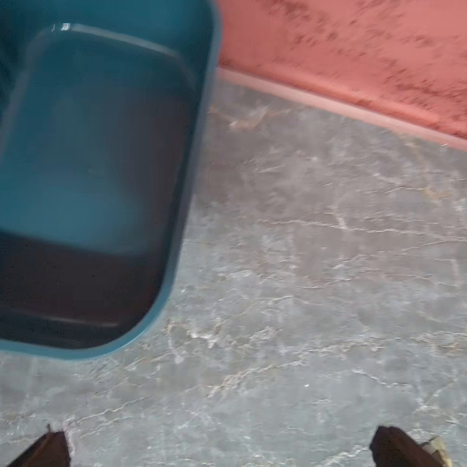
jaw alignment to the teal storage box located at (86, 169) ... left: 0.105 m, up: 0.036 m
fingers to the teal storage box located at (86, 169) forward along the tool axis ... 0.192 m
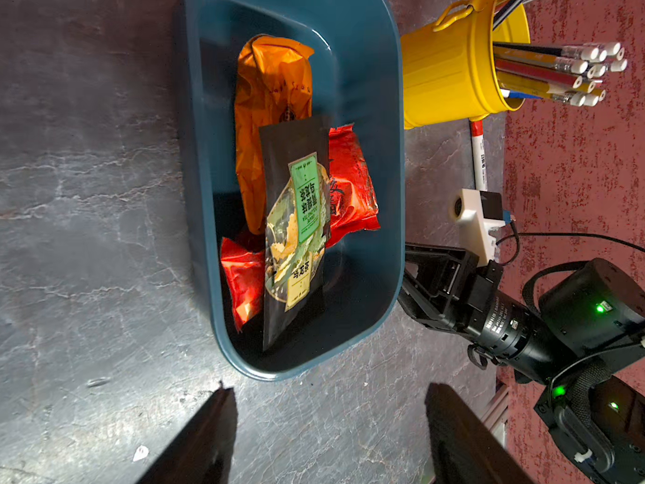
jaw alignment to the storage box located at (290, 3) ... left: 0.031 m, up: 0.119 m
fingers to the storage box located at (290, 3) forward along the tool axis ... 0.215 m
